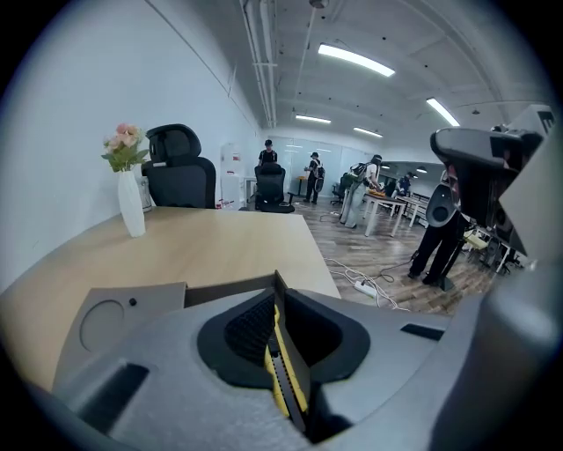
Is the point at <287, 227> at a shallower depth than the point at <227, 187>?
yes
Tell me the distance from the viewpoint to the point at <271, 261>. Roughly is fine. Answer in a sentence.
That's 0.3 m.
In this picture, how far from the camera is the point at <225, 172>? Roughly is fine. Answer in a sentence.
The depth is 1.9 m.
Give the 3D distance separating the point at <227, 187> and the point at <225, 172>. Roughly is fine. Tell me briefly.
Straight line: 0.2 m.
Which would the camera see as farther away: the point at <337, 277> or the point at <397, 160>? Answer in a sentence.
The point at <397, 160> sits farther back.
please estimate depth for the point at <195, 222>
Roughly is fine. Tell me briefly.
Roughly 0.5 m from the viewpoint.
